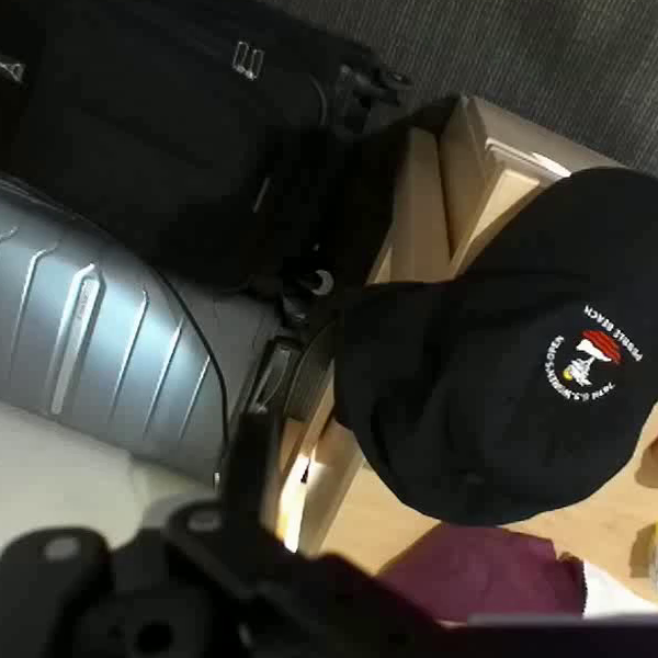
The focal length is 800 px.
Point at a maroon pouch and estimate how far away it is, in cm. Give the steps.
Location: (487, 575)
Endpoints: (384, 568), (585, 583)
Span in the image = sqrt((585 - 384)^2 + (583 - 568)^2) = 202 px
Physical span: about 16.3 cm
Depth = focal length * physical span / span in the image = 800 * 16.3 / 202 = 64.6 cm
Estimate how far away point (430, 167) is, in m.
1.075
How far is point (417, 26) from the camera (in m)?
1.188
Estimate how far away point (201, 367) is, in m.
1.239
